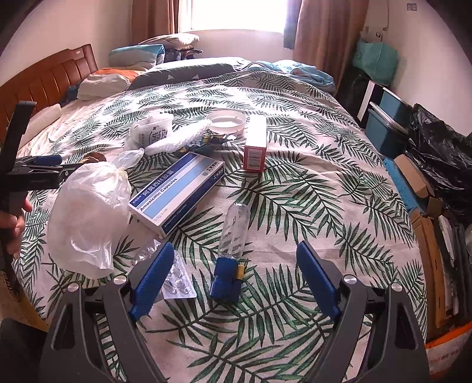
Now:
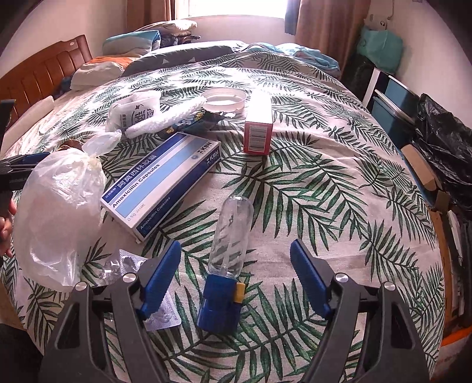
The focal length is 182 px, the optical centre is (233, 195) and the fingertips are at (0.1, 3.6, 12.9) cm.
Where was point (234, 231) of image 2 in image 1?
[236, 230]
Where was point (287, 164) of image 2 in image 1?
[278, 179]
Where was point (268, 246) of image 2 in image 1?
[261, 240]
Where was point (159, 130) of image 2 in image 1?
[175, 150]
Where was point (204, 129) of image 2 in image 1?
[211, 150]
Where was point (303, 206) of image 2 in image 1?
[289, 212]
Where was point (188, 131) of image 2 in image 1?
[198, 151]
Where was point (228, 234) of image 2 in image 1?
[231, 232]
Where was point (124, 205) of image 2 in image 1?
[150, 209]
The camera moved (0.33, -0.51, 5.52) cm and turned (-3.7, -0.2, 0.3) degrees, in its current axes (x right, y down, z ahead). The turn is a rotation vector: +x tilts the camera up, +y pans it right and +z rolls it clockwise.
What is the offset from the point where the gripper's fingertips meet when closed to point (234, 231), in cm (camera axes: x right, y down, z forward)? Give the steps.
Match in image 1: (236, 230)
Lens distortion: too large to triangulate
Estimated depth: about 13.9 cm
Right of the camera = (x - centre x) * depth / focal length = (234 - 233) * 13.9 / 182 = 0.1 cm
Down from the camera = (y - centre y) * depth / focal length = (231 - 195) * 13.9 / 182 = 2.7 cm
Offset = (right, down, depth) - fingertips = (0.1, 2.7, 13.9) - (0.1, 3.6, 12.9) = (0.0, -0.9, 1.0) cm
Is that point where the fingertips would close? maybe
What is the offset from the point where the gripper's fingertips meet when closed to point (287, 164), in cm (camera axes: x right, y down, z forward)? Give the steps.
Match in image 1: (278, 179)
Lens distortion: small
Corrected for the turn = (278, 179) rotated by (3.7, 0.2, -0.3) degrees = (279, 167)
Disparity in x = 279 - 287 = -8 px, too small to triangulate
Estimated depth: about 20.7 cm
Right of the camera: about 6.4 cm
Down from the camera: about -3.7 cm
Offset = (right, down, depth) - fingertips = (6.4, -3.7, 20.7) - (0.1, 3.6, 12.9) = (6.3, -7.3, 7.8) cm
Is that point where the fingertips would close? no
